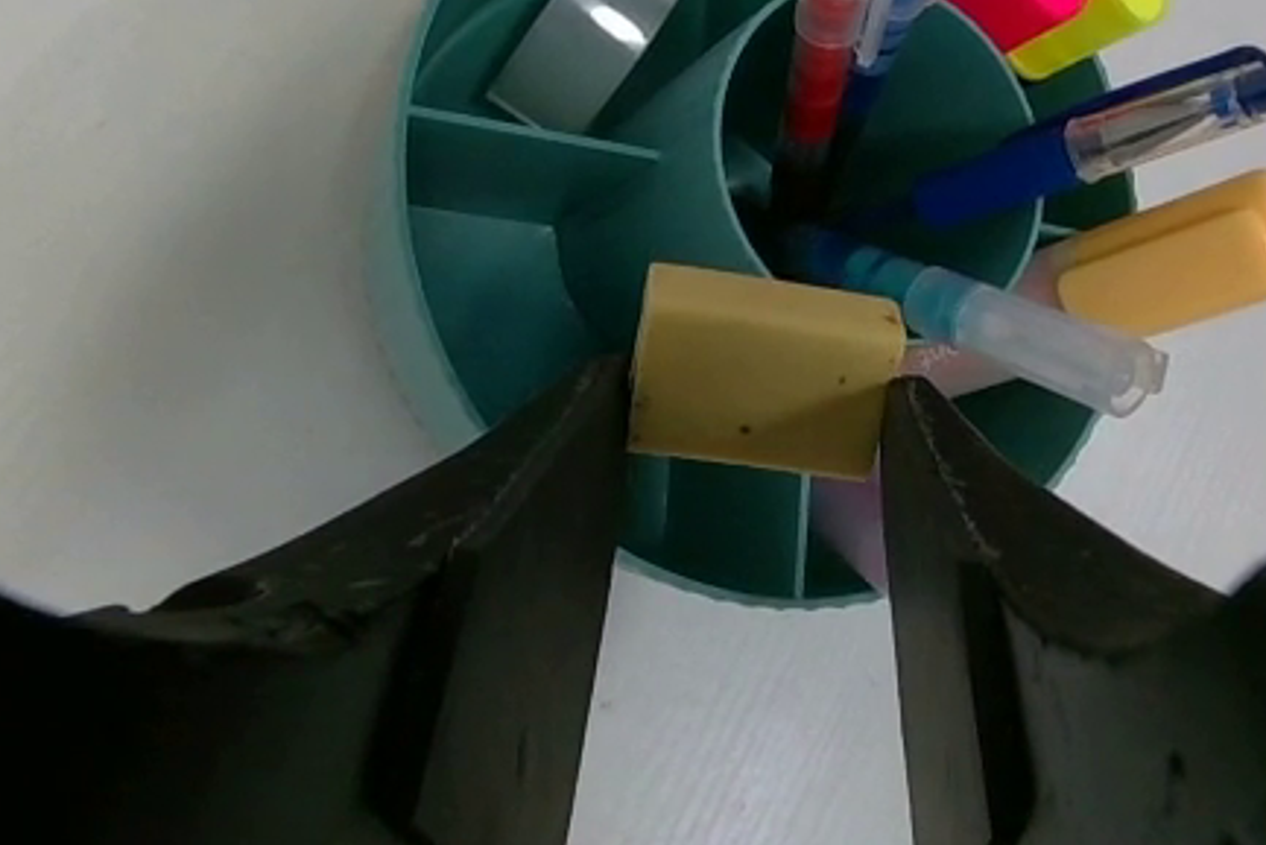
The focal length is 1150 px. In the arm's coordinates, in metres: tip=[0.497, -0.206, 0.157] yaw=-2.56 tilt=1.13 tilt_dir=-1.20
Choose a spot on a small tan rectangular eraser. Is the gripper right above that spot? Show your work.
Small tan rectangular eraser: pixel (758, 372)
Where the gripper would land: (748, 393)
Error right in the picture ≈ -0.002 m
Error up in the picture ≈ 0.002 m
Picture right, in the arm's axes = (cos(yaw), sin(yaw)) = (cos(-2.56), sin(-2.56)) = (-0.836, -0.549)
Picture up, in the arm's axes = (-sin(yaw), cos(yaw)) = (0.549, -0.836)
Move = error right × picture right + error up × picture up = -0.002 × (-0.836, -0.549) + 0.002 × (0.549, -0.836) = (0.003, -0.001) m
New position = tip + move = (0.497, -0.206) + (0.003, -0.001) = (0.500, -0.207) m
Length of the move = √(0.003² + (-0.001)²) = 0.003 m
Lined up (within 0.02 m)? 0.003 < 0.02, so yes
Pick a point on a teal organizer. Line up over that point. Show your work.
Teal organizer: pixel (518, 238)
Where the gripper would land: (748, 393)
Error right in the picture ≈ -0.013 m
Error up in the picture ≈ 0.041 m
Picture right, in the arm's axes = (cos(yaw), sin(yaw)) = (cos(-2.56), sin(-2.56)) = (-0.836, -0.549)
Picture up, in the arm's axes = (-sin(yaw), cos(yaw)) = (0.549, -0.836)
Move = error right × picture right + error up × picture up = -0.013 × (-0.836, -0.549) + 0.041 × (0.549, -0.836) = (0.033, -0.027) m
New position = tip + move = (0.497, -0.206) + (0.033, -0.027) = (0.530, -0.233) m
Length of the move = √(0.033² + (-0.027)²) = 0.043 m
Lined up already (within 0.02 m)? 0.043 ≥ 0.02, so no
